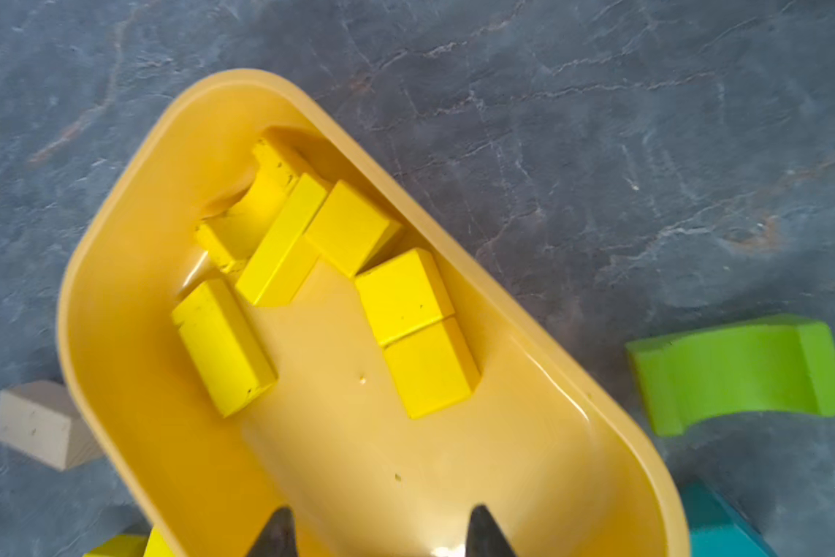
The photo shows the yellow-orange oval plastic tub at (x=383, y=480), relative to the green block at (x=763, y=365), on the left.
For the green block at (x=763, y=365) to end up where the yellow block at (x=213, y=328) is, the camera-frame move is 22.1 centimetres to the left, 0.3 centimetres up and 7.6 centimetres forward.
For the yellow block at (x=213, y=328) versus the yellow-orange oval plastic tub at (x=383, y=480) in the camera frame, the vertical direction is up.
